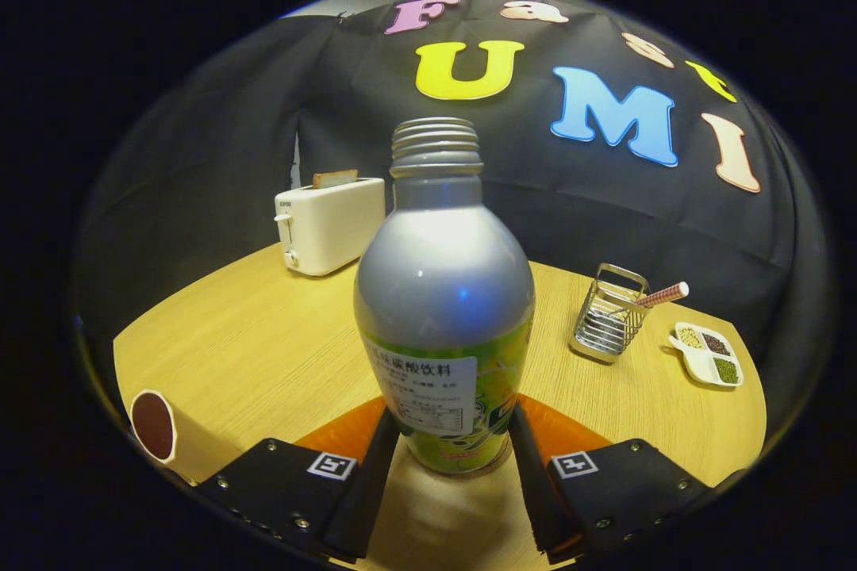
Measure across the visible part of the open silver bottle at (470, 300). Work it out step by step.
Actual size ≈ 5.8 cm
Edges: (354, 279), (534, 312)
Size in pixels = √((534 − 354)² + (312 − 279)²) = 183 px
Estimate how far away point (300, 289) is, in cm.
37.9
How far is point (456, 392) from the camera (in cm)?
8.2
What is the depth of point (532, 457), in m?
0.080
